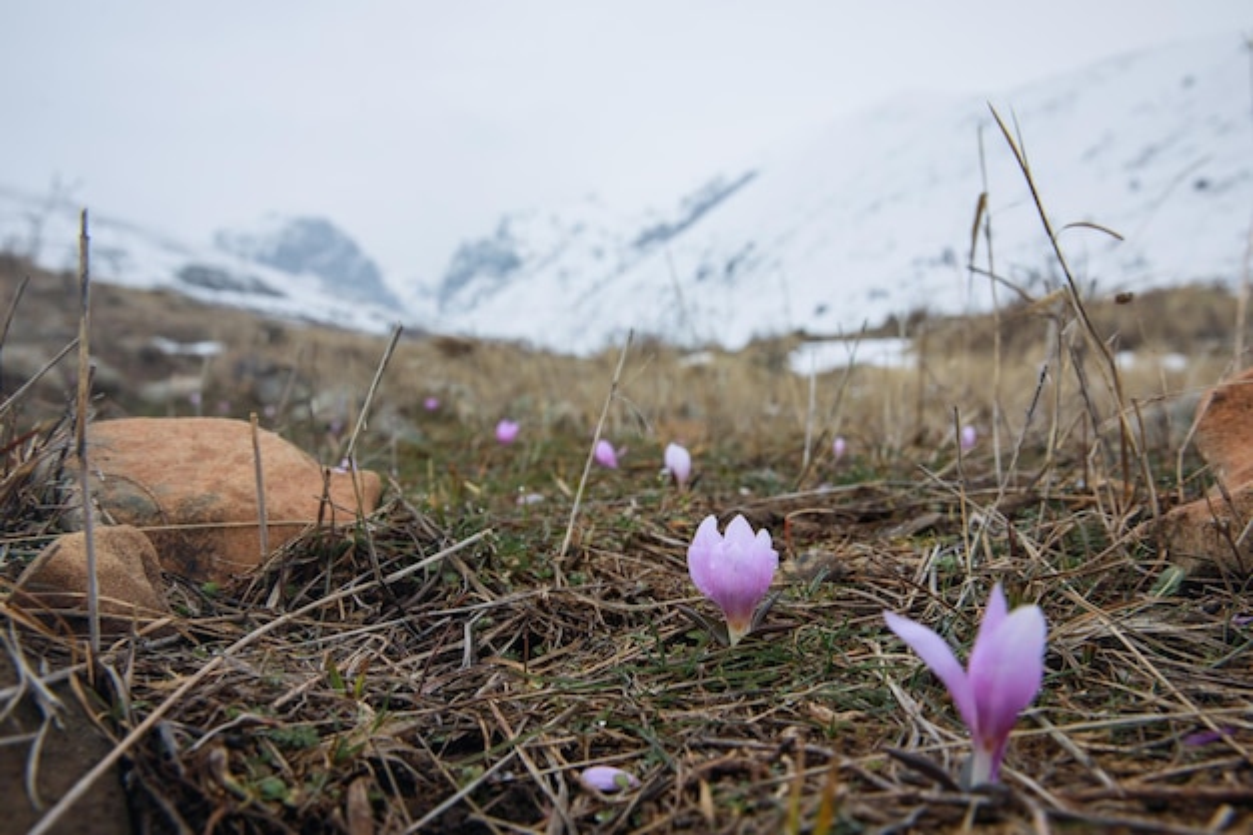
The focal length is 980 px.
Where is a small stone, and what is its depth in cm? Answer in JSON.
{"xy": [215, 489], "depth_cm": 52.1}
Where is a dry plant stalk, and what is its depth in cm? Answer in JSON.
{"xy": [83, 441], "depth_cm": 32.6}
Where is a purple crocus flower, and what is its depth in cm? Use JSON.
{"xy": [985, 675], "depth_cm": 27.8}
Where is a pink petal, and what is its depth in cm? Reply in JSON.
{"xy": [1007, 669], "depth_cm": 27.7}
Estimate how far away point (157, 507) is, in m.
0.50
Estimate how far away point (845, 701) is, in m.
0.35
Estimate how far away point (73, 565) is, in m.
0.37
